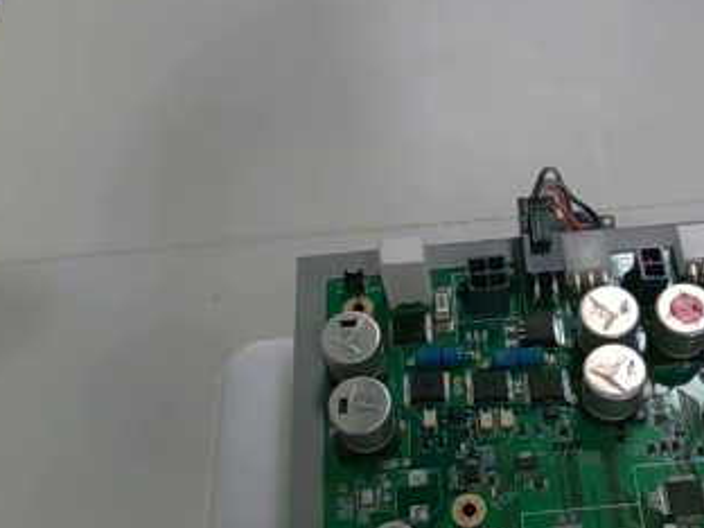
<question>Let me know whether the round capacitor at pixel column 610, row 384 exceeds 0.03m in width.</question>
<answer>Nope.</answer>
